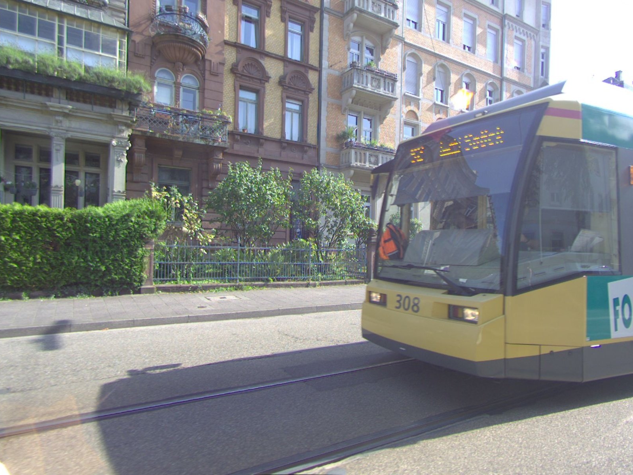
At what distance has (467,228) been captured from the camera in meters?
6.42

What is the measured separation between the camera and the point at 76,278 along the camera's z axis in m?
8.68

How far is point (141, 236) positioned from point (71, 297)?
199 cm

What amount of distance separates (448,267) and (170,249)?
776 centimetres

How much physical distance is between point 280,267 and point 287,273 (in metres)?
0.41

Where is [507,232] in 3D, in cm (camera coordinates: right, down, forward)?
(267, -6, 560)

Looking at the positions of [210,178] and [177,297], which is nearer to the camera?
[177,297]

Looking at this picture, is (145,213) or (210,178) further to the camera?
(210,178)

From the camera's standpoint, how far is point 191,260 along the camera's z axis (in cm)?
1018

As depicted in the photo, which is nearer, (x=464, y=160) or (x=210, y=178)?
(x=464, y=160)

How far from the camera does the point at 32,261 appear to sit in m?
8.20

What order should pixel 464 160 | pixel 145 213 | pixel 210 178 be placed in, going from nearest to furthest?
pixel 464 160 → pixel 145 213 → pixel 210 178

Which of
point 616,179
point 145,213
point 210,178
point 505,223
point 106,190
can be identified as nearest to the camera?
point 616,179

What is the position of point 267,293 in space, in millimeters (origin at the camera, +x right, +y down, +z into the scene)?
(-1308, 1420, 10243)

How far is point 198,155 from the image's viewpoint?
16.2m

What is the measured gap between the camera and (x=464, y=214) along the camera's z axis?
20.9 ft

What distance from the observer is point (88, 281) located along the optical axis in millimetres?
8842

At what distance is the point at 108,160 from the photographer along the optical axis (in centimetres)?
1258

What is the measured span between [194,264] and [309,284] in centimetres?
366

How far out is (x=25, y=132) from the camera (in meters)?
12.8

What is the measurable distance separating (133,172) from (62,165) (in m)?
2.35

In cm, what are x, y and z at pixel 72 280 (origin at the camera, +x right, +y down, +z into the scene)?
(-559, 94, 865)

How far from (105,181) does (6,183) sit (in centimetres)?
267
